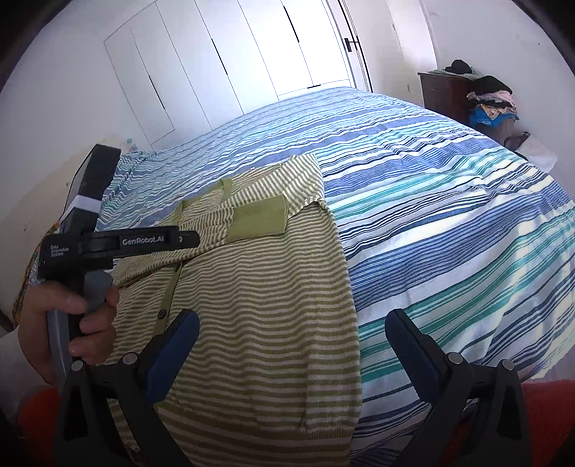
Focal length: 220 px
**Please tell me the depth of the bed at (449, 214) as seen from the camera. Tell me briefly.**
Roughly 22 centimetres from the viewpoint.

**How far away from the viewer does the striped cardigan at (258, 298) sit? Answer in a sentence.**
I'd estimate 22 centimetres.

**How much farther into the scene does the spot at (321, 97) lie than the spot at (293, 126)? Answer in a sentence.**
I'd say 35 centimetres.

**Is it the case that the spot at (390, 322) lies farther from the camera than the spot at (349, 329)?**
No.

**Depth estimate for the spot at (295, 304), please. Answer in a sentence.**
The depth is 20 centimetres.

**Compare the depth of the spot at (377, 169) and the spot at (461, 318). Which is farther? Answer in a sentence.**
The spot at (377, 169) sits farther back.

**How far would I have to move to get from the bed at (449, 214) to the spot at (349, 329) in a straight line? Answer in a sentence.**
They're about 18 centimetres apart.

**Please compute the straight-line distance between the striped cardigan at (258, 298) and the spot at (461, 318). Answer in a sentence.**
I get 19 centimetres.

